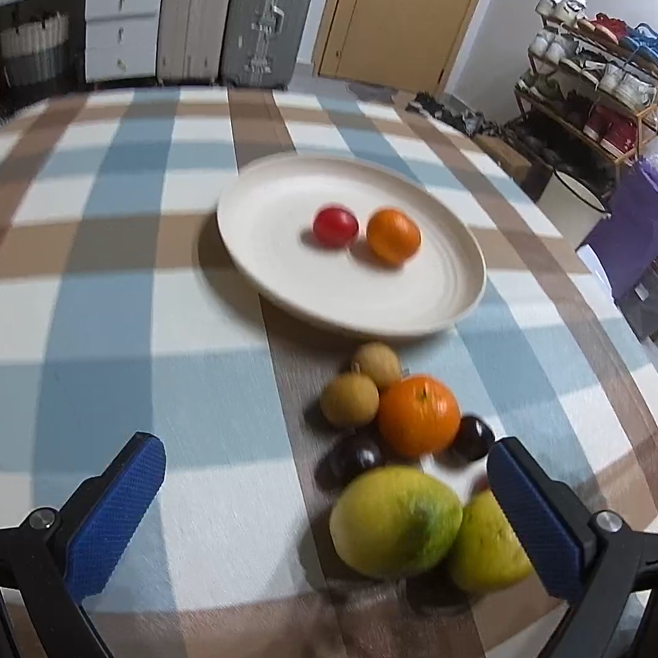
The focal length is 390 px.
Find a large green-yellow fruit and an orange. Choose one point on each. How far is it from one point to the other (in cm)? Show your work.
Large green-yellow fruit: at (397, 519), depth ≈ 15.0 cm
Orange: at (418, 408), depth ≈ 21.1 cm
Difference in the image plane ≈ 4.2 cm
Depth difference = 21.1 - 15.0 = 6.1 cm
Total distance = √(difference in the image plane² + depth difference²) = √(4.2² + 6.1²) = 7.4 cm
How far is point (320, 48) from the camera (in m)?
2.246
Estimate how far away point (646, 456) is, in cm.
27.1
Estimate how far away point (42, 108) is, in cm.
42.6
